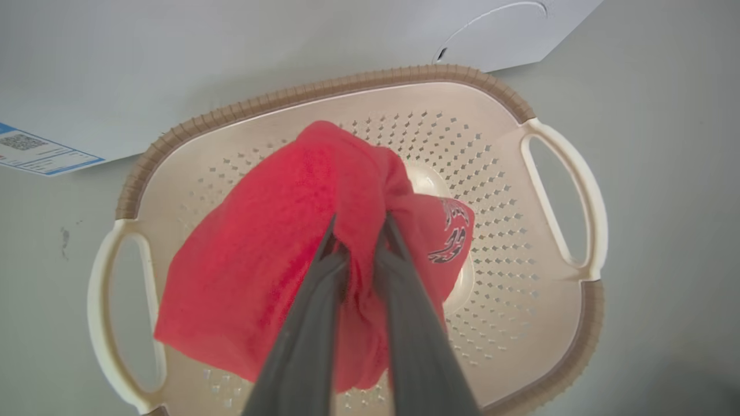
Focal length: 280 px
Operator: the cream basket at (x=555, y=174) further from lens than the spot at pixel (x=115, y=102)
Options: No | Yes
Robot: Yes
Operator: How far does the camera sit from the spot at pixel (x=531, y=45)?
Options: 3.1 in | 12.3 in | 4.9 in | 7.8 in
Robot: 12.3 in
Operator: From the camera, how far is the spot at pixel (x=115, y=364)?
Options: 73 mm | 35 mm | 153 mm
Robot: 153 mm
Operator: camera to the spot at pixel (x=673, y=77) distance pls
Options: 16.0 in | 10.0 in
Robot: 16.0 in
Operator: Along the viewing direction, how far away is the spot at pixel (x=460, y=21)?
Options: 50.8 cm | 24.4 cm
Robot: 24.4 cm
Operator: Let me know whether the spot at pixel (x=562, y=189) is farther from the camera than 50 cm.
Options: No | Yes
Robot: No
